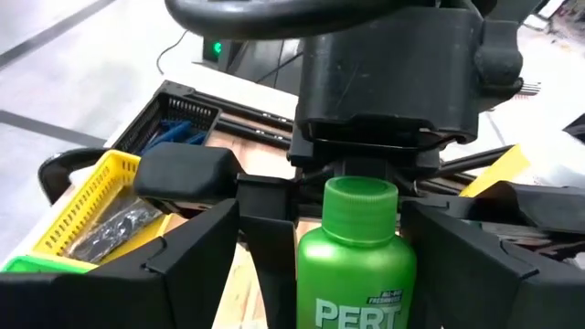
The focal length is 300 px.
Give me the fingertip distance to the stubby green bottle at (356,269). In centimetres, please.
2.9
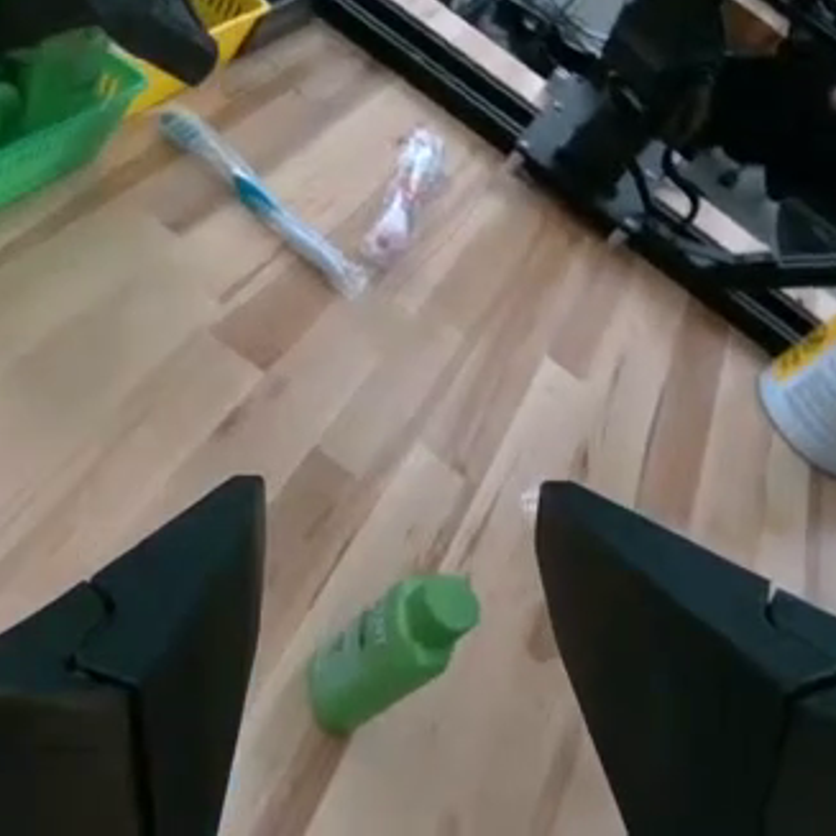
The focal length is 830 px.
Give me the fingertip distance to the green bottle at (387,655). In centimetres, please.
20.8
